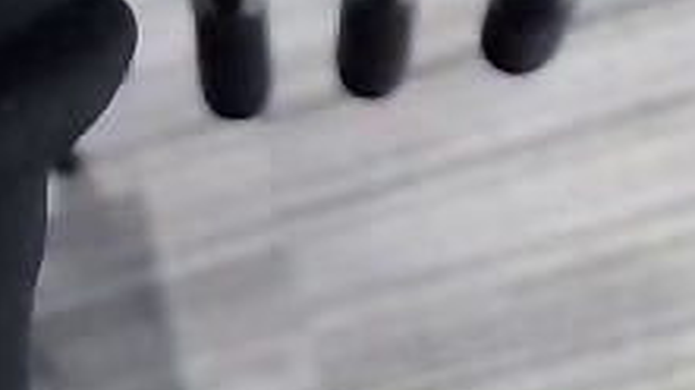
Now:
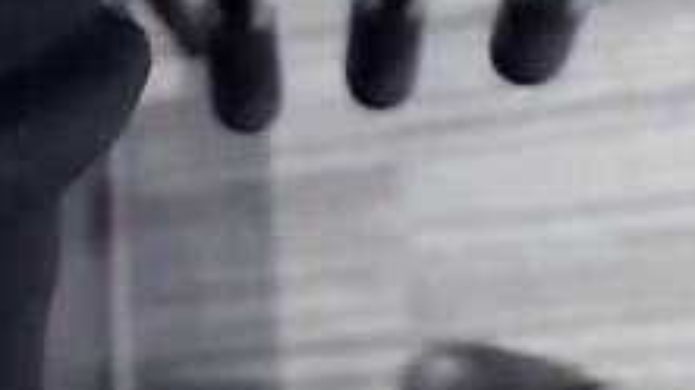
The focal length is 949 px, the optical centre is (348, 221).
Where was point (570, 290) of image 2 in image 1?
[472, 346]
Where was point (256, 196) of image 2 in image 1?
[151, 301]
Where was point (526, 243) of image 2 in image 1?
[422, 306]
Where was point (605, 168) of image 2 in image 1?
[485, 221]
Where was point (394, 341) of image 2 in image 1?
out of view
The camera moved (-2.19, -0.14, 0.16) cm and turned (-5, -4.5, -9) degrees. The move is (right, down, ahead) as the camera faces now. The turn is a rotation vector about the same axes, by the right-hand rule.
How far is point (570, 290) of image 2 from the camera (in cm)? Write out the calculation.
In image 1: (472, 346)
Lens distortion: small
With the camera's turn undone = (472, 346) rotated by (5, 4.5, 9) degrees = (532, 288)
Disparity in x = 532 - 570 = -38 px
Pixels from centre = 532 - 348 = 184 px
Depth = (focal length * move right - pixels from centre * move ahead) / disparity = (949 * (-2.19) - 184 * 0.16) / (-38) = (-2078.31 - 29.44) / (-38) = -2107.75 / (-38) = 55.5 cm
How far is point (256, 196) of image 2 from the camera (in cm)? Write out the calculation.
In image 1: (151, 301)
Lens distortion: small
With the camera's turn undone = (151, 301) rotated by (5, 4.5, 9) degrees = (224, 192)
Disparity in x = 224 - 256 = -32 px
Pixels from centre = 224 - 348 = -124 px
Depth = (focal length * move right - pixels from centre * move ahead) / disparity = (949 * (-2.19) - (-124) * 0.16) / (-32) = (-2078.31 - (-19.84)) / (-32) = -2058.47 / (-32) = 64.3 cm
